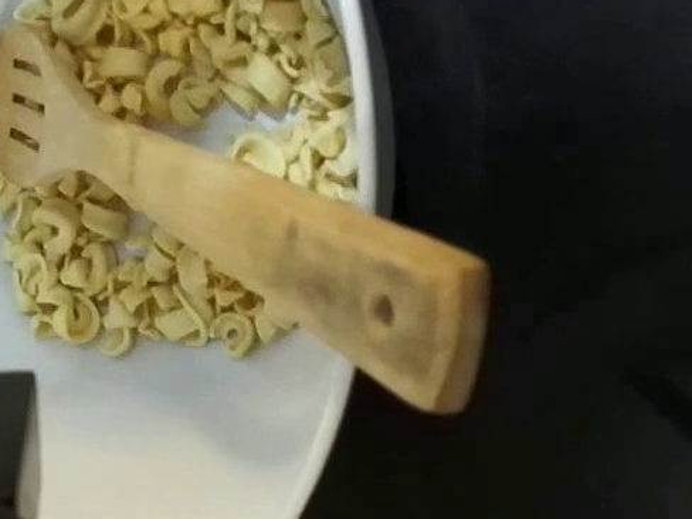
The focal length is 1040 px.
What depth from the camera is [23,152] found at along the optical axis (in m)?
0.382

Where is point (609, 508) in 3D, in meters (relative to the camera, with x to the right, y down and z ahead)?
(0.082, 0.081, 0.356)

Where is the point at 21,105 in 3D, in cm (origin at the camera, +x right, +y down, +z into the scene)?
(-12.2, -5.9, 38.2)

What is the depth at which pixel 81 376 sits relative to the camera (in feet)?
1.311

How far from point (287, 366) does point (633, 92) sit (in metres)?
0.140

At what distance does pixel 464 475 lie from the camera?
1.221 feet

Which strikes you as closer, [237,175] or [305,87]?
[237,175]

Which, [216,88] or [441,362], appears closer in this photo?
[441,362]

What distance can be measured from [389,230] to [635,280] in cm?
18.2

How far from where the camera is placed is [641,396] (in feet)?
0.519

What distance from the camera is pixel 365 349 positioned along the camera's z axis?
0.183 metres

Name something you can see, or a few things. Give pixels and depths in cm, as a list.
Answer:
- wooden spoon (238, 209): 21.8 cm

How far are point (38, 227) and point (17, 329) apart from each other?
0.141 feet

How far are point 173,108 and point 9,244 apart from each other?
0.294 ft

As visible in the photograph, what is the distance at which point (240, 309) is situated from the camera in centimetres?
38.0

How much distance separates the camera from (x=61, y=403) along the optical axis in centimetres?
39.3

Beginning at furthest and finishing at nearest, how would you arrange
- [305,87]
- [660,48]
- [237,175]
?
[305,87] → [660,48] → [237,175]

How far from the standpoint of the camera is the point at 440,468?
376 mm
